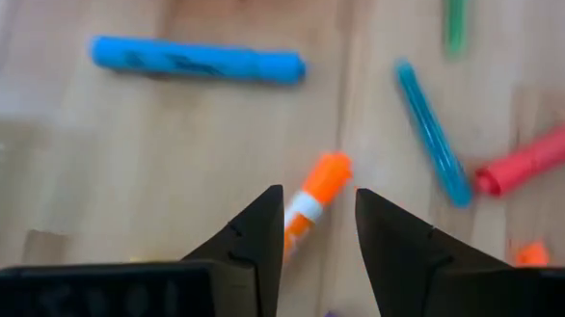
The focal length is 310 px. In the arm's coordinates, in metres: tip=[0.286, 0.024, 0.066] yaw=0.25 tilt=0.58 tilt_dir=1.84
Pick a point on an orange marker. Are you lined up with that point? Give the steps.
Orange marker: pixel (311, 201)
Where the gripper would land: (317, 206)
Gap right in the image: about -0.003 m
Gap up in the image: about 0.002 m
Image right, in the arm's axes = (cos(yaw), sin(yaw)) = (cos(0.25), sin(0.25)) = (0.969, 0.247)
Image up, in the arm's axes = (-sin(yaw), cos(yaw)) = (-0.247, 0.969)
Move = gap right * image right + gap up * image up = -0.003 * (0.969, 0.247) + 0.002 * (-0.247, 0.969) = (-0.003, 0.001) m
Goal = tip + move = (0.286, 0.024) + (-0.003, 0.001) = (0.283, 0.025) m
Length of the move = sqrt((-0.003)^2 + 0.001^2) = 0.003 m
Lined up (within 0.02 m)? 0.003 < 0.02, so yes
